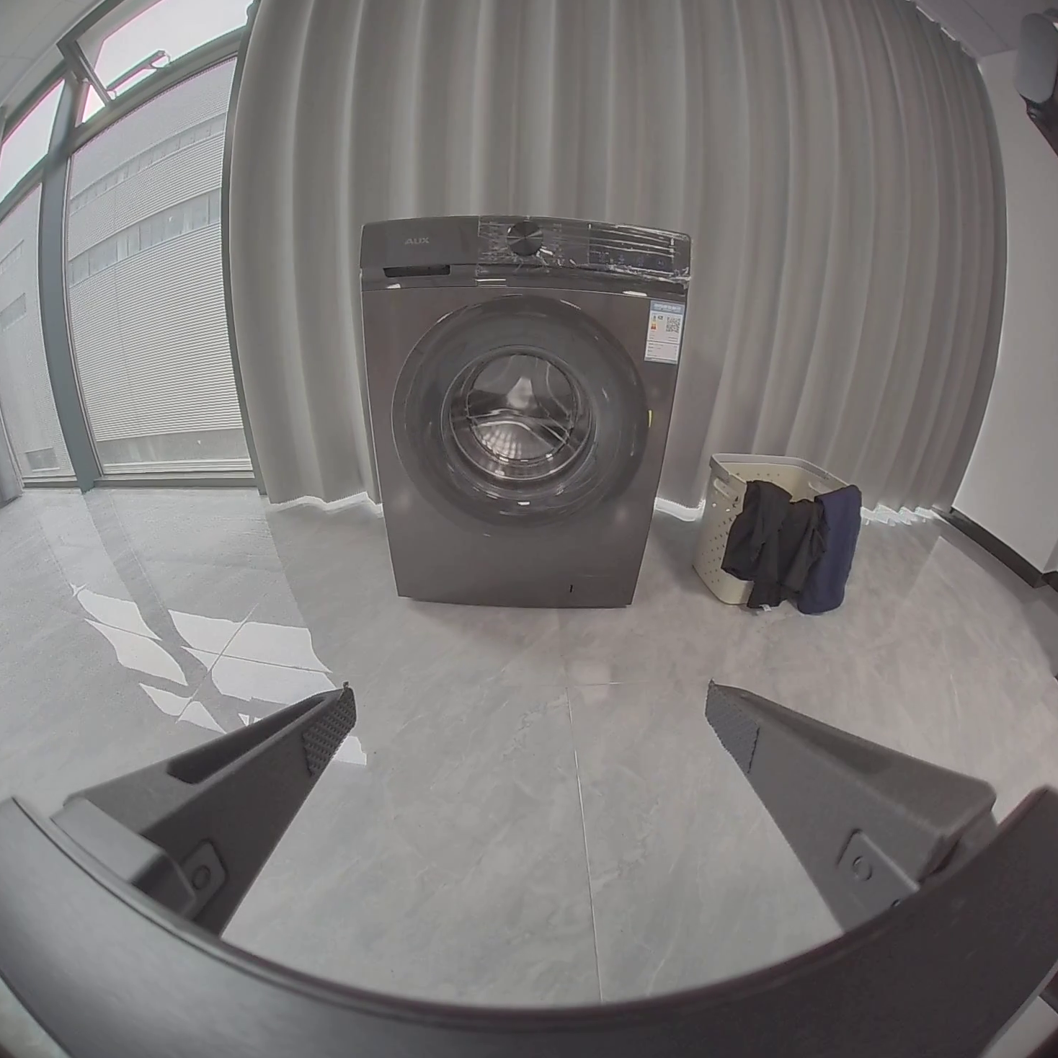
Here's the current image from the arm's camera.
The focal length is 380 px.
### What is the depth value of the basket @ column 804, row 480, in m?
Estimated at 0.993 metres.

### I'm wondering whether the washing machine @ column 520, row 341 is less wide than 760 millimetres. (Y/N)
Y

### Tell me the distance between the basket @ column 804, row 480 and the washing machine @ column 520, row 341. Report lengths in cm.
96.6 centimetres or so.

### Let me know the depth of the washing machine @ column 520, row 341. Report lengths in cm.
Roughly 64.0 centimetres.

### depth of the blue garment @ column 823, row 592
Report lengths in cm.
Maybe 83.6 centimetres.

